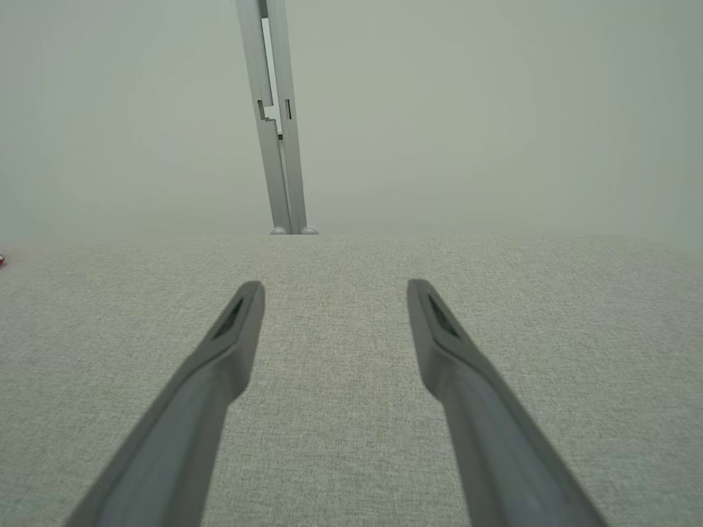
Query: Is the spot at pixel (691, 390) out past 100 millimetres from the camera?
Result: Yes.
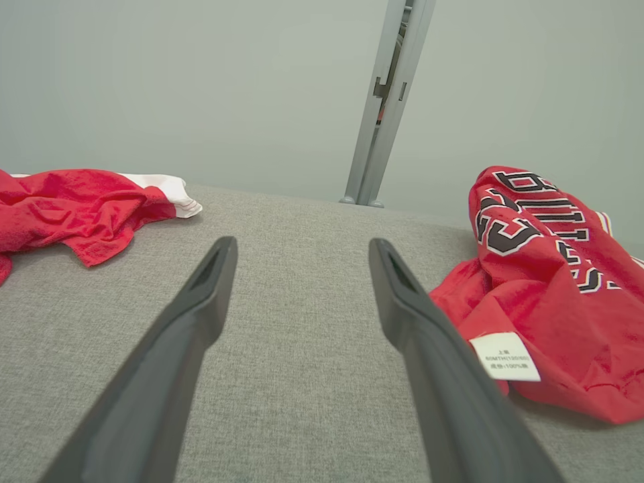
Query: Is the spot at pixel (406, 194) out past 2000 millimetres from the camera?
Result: No.
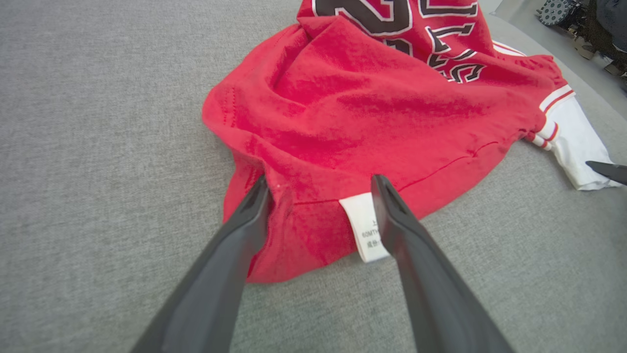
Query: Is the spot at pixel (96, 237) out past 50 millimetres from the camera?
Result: Yes.
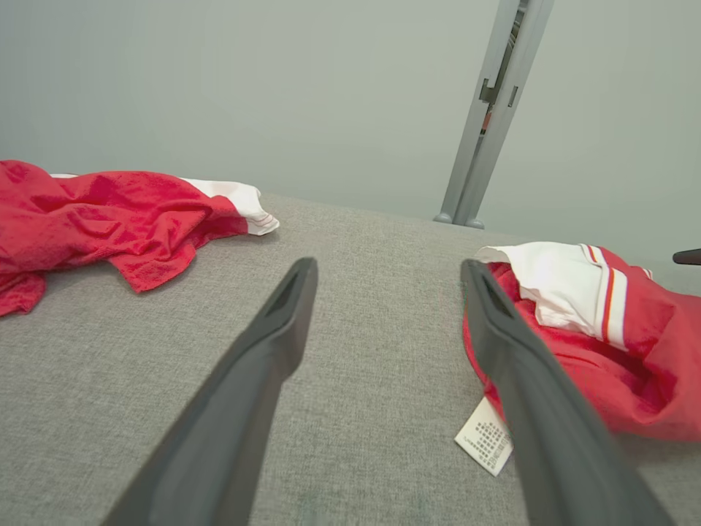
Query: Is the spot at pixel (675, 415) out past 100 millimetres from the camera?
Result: Yes.
